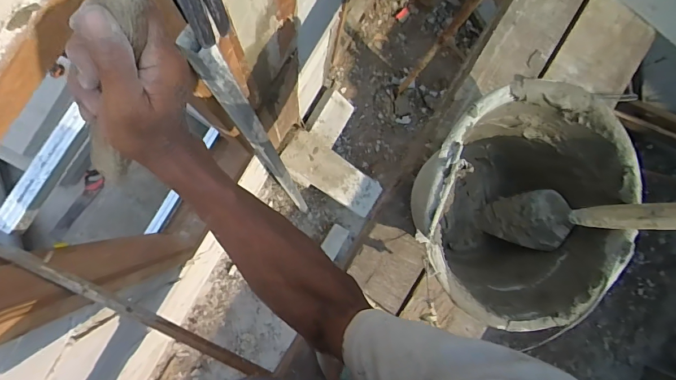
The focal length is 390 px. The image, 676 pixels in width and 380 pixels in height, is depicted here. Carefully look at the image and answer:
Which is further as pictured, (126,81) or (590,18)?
(590,18)

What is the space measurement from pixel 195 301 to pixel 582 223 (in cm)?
244.1

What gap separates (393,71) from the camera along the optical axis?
2733 millimetres

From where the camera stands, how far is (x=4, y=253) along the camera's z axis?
0.634 metres

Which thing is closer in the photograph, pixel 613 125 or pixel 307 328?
pixel 307 328

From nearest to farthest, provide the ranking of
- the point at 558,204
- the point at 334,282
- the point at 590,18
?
the point at 334,282 → the point at 558,204 → the point at 590,18

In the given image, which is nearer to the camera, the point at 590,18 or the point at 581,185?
the point at 581,185

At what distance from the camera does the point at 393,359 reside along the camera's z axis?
0.319 meters

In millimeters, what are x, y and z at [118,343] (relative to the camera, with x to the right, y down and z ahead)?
(-772, 538, 1375)

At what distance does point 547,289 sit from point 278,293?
34.5 centimetres

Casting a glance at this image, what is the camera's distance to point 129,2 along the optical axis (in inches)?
9.74

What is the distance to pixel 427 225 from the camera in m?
0.438

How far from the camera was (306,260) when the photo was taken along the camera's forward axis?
0.388 meters

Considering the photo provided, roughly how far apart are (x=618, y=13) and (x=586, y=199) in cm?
38.0

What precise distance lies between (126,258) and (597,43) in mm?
1105

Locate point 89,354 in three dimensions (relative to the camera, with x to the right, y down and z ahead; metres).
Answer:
(-0.599, 0.396, 0.944)

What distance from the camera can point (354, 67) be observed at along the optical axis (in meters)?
2.656

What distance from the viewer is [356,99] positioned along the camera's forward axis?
106.92 inches

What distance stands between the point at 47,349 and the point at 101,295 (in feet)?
0.679

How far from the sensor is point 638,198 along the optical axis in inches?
18.63

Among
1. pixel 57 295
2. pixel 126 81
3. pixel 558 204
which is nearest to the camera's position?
pixel 126 81

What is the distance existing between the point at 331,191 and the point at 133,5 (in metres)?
1.900

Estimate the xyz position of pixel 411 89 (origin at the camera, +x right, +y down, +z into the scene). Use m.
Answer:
(0.506, -0.693, 2.659)
